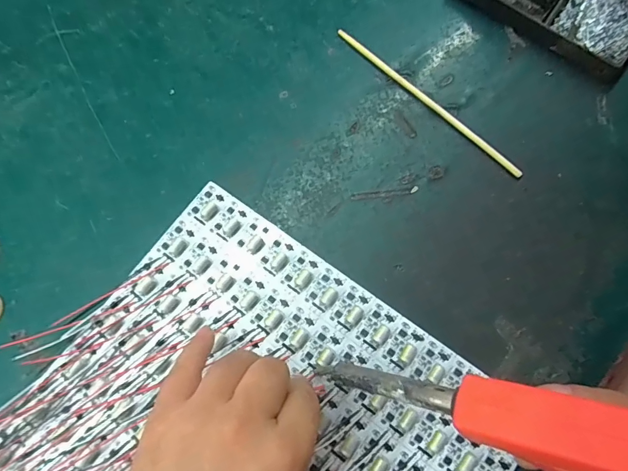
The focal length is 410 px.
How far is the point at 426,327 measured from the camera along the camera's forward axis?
286 mm

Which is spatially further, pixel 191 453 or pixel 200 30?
pixel 200 30

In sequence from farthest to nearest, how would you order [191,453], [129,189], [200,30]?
[200,30] > [129,189] > [191,453]

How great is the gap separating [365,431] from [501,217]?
0.184 m

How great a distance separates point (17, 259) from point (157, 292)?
0.366 ft

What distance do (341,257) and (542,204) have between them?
15.9 cm

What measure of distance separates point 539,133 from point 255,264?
247mm

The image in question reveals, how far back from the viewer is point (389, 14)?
35.9 centimetres

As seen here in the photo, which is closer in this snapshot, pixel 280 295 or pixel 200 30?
pixel 280 295

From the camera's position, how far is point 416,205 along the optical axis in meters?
0.311

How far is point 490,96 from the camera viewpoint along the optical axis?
330 mm

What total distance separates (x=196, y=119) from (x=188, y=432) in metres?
0.242

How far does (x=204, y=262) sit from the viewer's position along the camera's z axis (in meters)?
0.309

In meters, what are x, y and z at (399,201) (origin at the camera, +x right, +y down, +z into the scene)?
(0.066, -0.026, 0.313)

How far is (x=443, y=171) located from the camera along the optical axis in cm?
31.6

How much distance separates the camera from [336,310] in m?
0.293

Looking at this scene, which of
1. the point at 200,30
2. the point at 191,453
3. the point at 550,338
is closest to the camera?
the point at 191,453

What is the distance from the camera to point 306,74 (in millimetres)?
348

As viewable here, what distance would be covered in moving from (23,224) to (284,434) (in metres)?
0.265

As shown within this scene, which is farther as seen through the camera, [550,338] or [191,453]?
[550,338]

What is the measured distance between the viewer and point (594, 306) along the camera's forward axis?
0.280m

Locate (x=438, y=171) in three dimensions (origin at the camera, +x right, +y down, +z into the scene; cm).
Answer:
(9.8, -5.0, 31.6)

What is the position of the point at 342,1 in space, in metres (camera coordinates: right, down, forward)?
(0.027, -0.211, 0.369)
